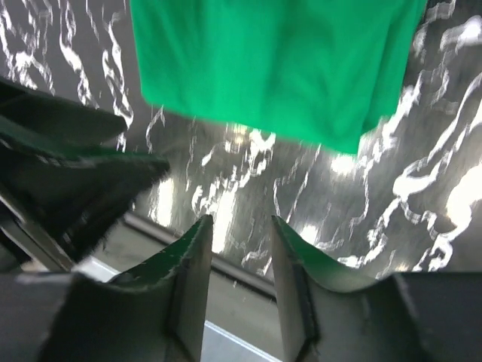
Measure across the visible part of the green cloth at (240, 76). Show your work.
Real span: about 19.9 cm
Edge pixels: (140, 76), (403, 76)
Span in the image = 403 - 140 = 263 px
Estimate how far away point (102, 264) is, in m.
0.503
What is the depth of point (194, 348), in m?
0.099
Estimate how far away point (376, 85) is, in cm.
18.9
